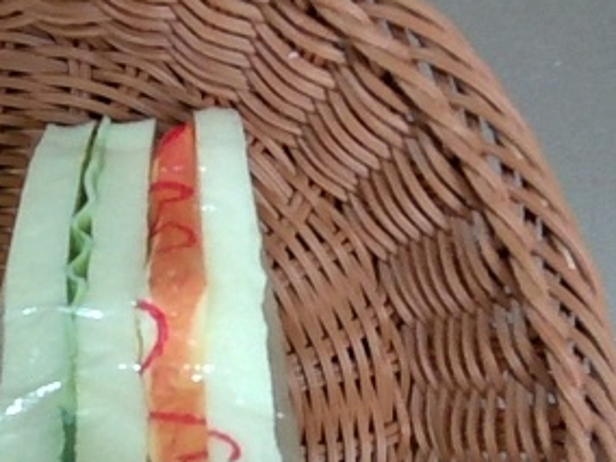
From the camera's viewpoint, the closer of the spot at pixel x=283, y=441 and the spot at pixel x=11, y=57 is the spot at pixel x=283, y=441.
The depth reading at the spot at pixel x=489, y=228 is 184 millimeters.
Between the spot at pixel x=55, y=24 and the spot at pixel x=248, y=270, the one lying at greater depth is the spot at pixel x=55, y=24.
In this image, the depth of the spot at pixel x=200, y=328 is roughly 152 millimeters.
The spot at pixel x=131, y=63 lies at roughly 210 millimeters from the camera.
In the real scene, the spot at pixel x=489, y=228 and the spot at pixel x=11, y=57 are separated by 122 millimeters, point to point.
